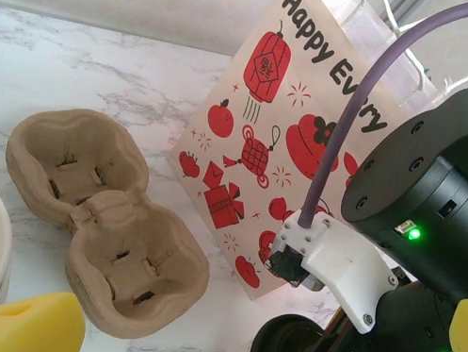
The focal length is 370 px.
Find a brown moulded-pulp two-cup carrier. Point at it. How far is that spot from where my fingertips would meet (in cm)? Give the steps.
Where the fingertips would meet: pixel (268, 315), depth ≈ 9.5 cm
Brown moulded-pulp two-cup carrier: pixel (105, 221), depth ≈ 30.9 cm
Forward = object depth − fingertip depth = 30.9 − 9.5 = 21.4 cm
Right of the fingertips ≈ -13.4 cm
Down from the fingertips ≈ -1.2 cm
Distance = √(forward² + right² + down²) = √(21.4² + (-13.4)² + (-1.2)²) = 25.3 cm
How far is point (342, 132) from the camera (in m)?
0.18
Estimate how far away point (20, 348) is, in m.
0.07
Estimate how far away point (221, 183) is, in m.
0.41
